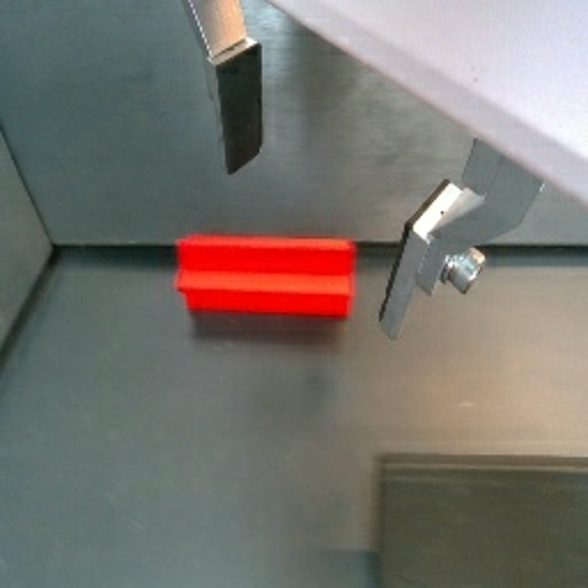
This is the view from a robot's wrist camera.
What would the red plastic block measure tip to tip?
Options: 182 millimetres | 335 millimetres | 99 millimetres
99 millimetres
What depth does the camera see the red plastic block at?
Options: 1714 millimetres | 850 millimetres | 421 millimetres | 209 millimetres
209 millimetres
